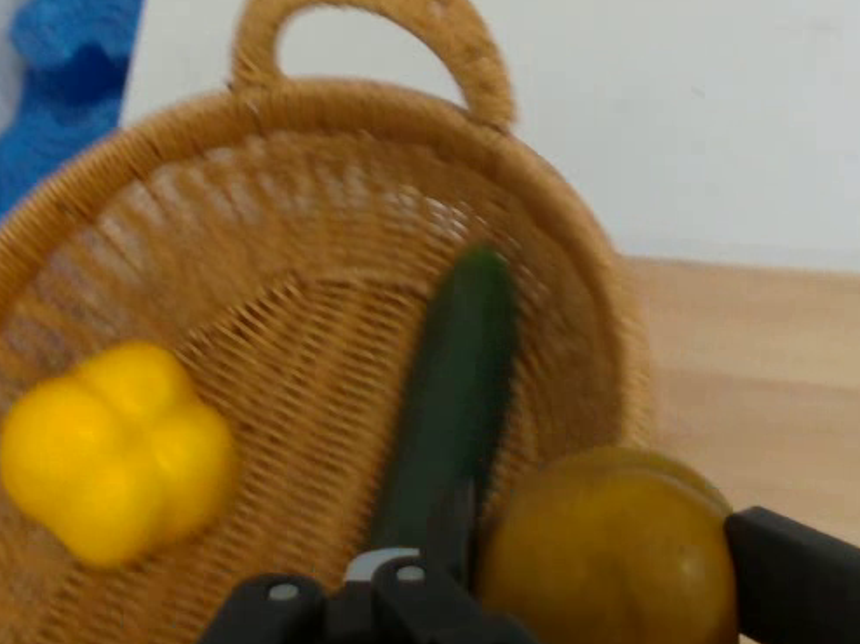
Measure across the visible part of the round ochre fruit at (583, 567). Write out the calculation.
Real span: about 4.1 cm
Endpoints: (479, 567), (732, 567)
Span in pixels = 732 - 479 = 253 px
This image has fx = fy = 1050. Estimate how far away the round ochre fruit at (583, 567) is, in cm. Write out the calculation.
Distance from the camera = focal length * real span / span in pixels = 1050 * 4.1 / 253 = 17.0 cm
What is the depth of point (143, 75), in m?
0.528
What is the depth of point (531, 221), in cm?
36.5
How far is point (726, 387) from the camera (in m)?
0.385
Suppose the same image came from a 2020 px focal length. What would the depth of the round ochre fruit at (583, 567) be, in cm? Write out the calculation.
Distance from the camera = focal length * real span / span in pixels = 2020 * 4.1 / 253 = 32.7 cm
